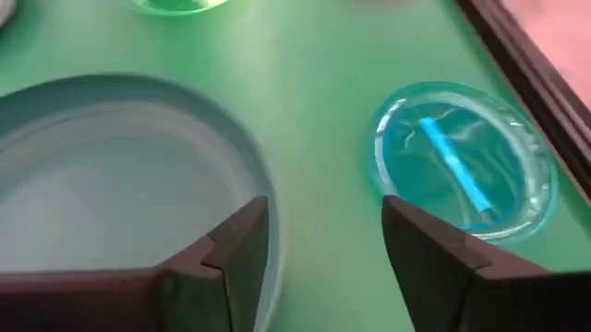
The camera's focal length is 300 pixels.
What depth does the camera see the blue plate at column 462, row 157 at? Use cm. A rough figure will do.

Around 25 centimetres.

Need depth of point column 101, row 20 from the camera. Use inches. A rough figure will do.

Around 13 inches.

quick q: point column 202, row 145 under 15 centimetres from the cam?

No.

